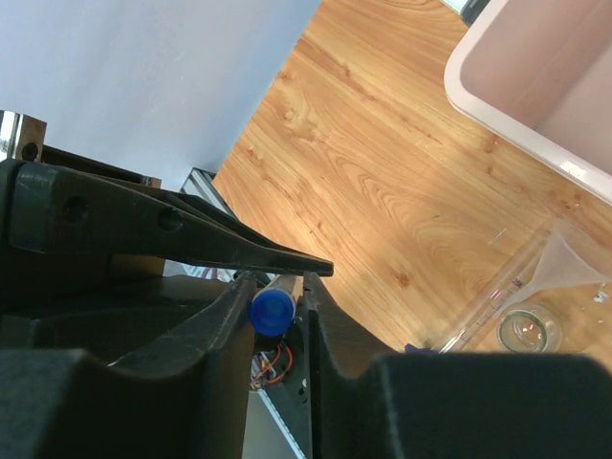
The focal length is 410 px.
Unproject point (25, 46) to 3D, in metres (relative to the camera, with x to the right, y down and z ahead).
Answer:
(-0.311, -0.203, 0.443)

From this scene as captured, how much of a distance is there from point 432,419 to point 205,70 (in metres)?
0.626

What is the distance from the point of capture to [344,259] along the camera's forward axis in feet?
1.625

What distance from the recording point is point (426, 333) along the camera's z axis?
1.392ft

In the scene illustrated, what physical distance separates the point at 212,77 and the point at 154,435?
2.031 ft

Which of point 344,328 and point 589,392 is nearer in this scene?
point 589,392

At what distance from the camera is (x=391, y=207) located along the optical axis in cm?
46.6

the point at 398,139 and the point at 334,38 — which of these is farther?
the point at 334,38

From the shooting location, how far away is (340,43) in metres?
0.537

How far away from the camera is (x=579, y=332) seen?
0.346 m

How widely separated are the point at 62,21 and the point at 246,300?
49.0 cm

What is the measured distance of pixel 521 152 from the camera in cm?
39.0

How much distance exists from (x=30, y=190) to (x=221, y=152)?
2.023ft

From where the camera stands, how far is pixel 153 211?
0.429 ft

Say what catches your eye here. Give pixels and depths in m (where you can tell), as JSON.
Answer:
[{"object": "clear blue-capped tube", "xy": [271, 312]}, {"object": "funnel", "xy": [568, 263], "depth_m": 0.335}]

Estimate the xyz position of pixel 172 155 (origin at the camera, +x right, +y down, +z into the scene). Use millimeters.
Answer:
(-213, -118, 650)

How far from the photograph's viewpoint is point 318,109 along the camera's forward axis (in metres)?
0.547

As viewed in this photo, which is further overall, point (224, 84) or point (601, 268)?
point (224, 84)
